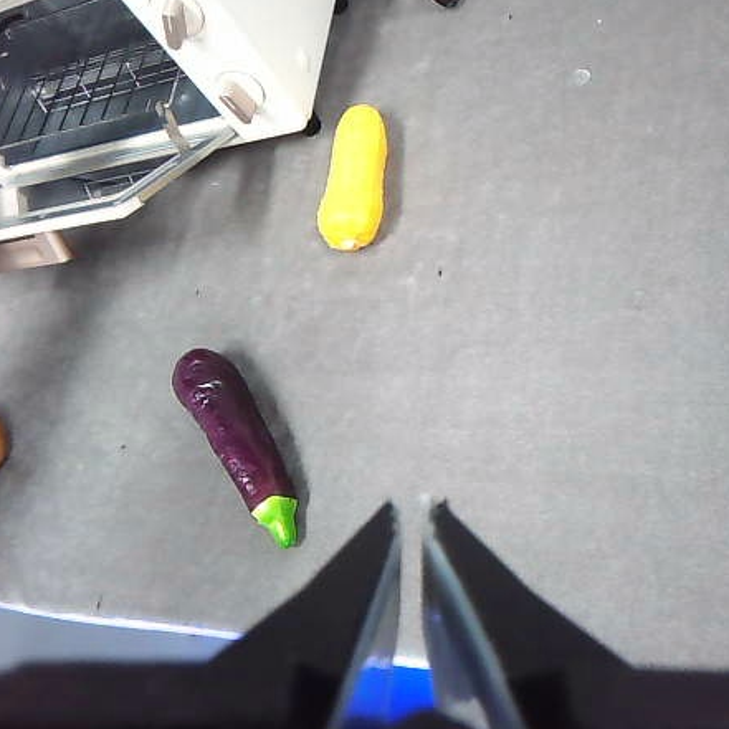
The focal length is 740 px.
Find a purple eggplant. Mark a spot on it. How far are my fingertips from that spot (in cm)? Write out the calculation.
Where the fingertips would meet: pixel (419, 518), depth ≈ 13.4 cm
Purple eggplant: pixel (210, 385), depth ≈ 51.6 cm
Forward = object depth - fingertip depth = 51.6 - 13.4 = 38.2 cm
Right of the fingertips ≈ -14.5 cm
Down from the fingertips ≈ -1.8 cm
Straight-line distance = sqrt(forward^2 + right^2 + down^2) = sqrt(38.2^2 + (-14.5)^2 + (-1.8)^2) = 40.9 cm
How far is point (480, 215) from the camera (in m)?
0.537
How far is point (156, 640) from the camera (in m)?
0.494
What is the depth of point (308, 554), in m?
0.477
